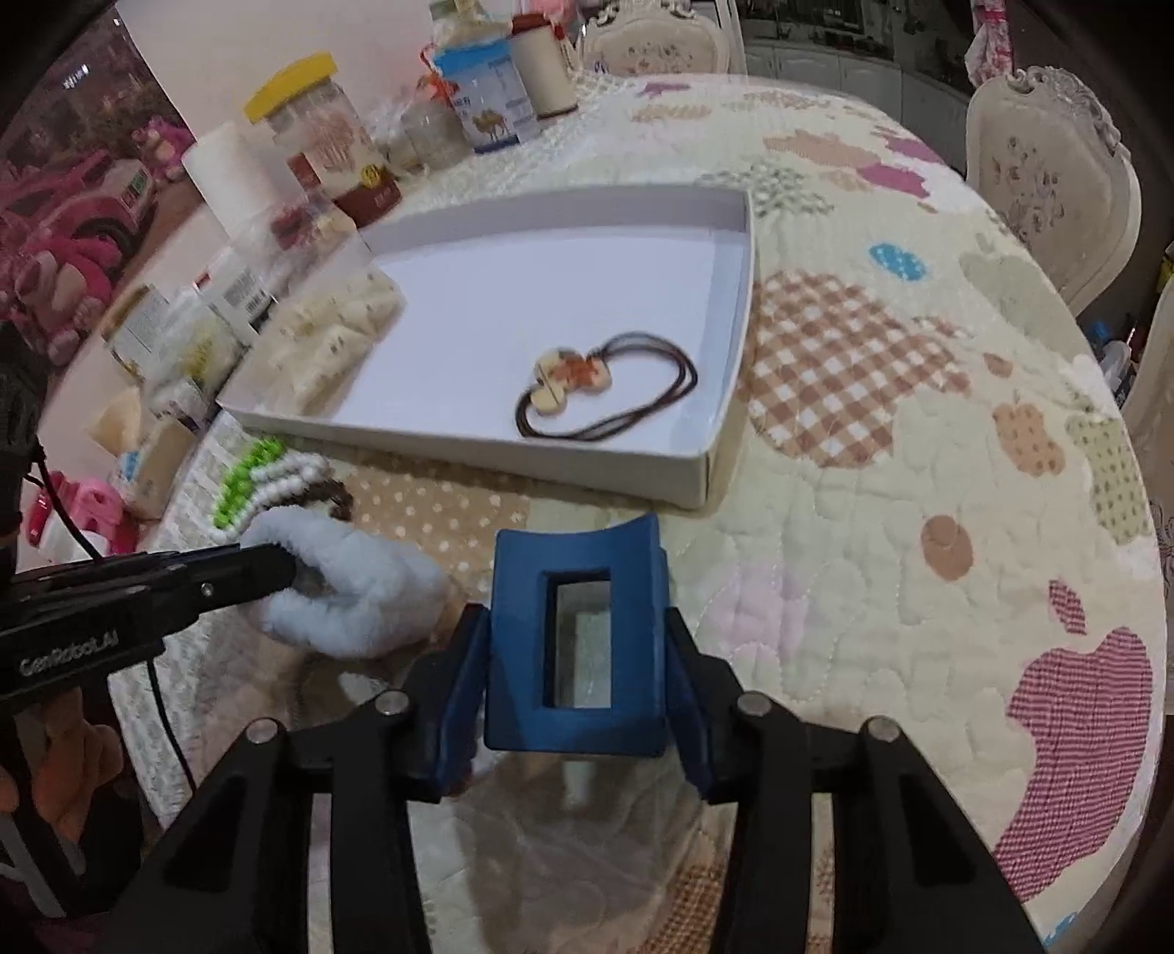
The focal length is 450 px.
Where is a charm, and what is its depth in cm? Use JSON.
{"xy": [560, 372], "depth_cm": 19.8}
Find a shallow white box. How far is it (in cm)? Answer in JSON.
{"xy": [503, 282], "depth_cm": 26.0}
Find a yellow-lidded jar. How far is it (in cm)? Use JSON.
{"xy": [348, 170], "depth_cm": 37.7}
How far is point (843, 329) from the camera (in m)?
0.180
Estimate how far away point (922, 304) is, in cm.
17.5
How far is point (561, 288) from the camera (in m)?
0.241
